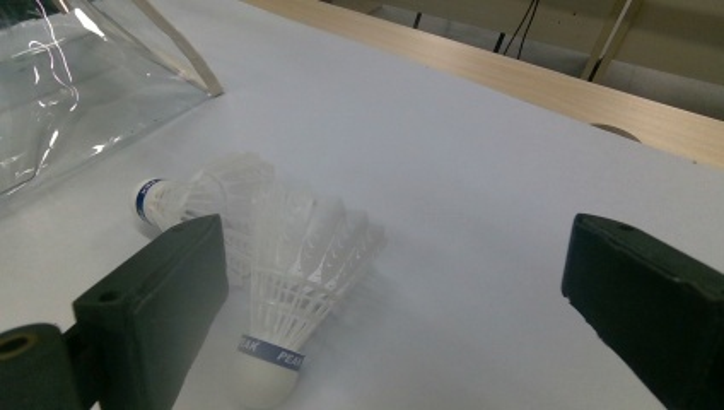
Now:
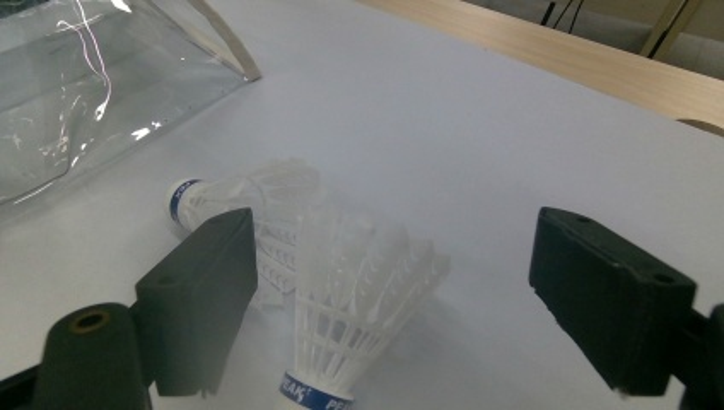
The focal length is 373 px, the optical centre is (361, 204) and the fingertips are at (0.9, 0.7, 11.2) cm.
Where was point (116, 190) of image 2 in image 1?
[82, 195]
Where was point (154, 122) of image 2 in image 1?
[119, 133]
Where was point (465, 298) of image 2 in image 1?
[405, 271]
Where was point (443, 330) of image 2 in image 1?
[385, 299]
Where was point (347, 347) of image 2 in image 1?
[295, 306]
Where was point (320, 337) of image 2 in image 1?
[271, 298]
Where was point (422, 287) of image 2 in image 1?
[360, 253]
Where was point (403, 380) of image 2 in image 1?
[350, 342]
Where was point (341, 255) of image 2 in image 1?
[289, 225]
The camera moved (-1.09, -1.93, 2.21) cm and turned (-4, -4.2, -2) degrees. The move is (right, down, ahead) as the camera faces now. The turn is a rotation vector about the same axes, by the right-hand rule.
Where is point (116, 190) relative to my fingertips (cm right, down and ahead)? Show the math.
Same point in image 1: (82, 195)
Lens distortion: small
Without the rotation = (82, 195) rotated by (4, 4.2, 2) degrees = (122, 161)
Parallax in y = 161 − 190 = -29 px
Pixels from centre = 161 − 204 = -43 px
Depth = (focal length × move down − pixels from centre × move ahead) ÷ parallax = (373 × (-1.93) − (-43) × 2.21) ÷ (-29) = (-719.89 − (-95.03)) ÷ (-29) = -624.86 ÷ (-29) = 21.5 cm
Right of the camera = (x − centre x) × depth ÷ focal length = (116 − 361) × 21.5 ÷ 373 = -14.1 cm
Down from the camera = (y − centre y) × depth ÷ focal length = (190 − 204) × 21.5 ÷ 373 = -0.8 cm
Offset = (right, down, depth) − fingertips = (-14.1, -0.8, 21.5) − (0.9, 0.7, 11.2) = (-15.0, -1.5, 10.3) cm
Between the fingers? no
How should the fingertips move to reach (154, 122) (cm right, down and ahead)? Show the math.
Same point in image 1: (119, 133)
Lens distortion: small
Without the rotation = (119, 133) rotated by (4, 4.2, 2) degrees = (156, 102)
Parallax in y = 102 − 122 = -20 px
Pixels from centre = 102 − 204 = -102 px
Depth = (focal length × move down − pixels from centre × move ahead) ÷ parallax = (373 × (-1.93) − (-102) × 2.21) ÷ (-20) = (-719.89 − (-225.42)) ÷ (-20) = -494.47 ÷ (-20) = 24.7 cm
Right of the camera = (x − centre x) × depth ÷ focal length = (154 − 361) × 24.7 ÷ 373 = -13.7 cm
Down from the camera = (y − centre y) × depth ÷ focal length = (122 − 204) × 24.7 ÷ 373 = -5.4 cm
Offset = (right, down, depth) − fingertips = (-13.7, -5.4, 24.7) − (0.9, 0.7, 11.2) = (-14.6, -6.1, 13.5) cm
Between the fingers? no
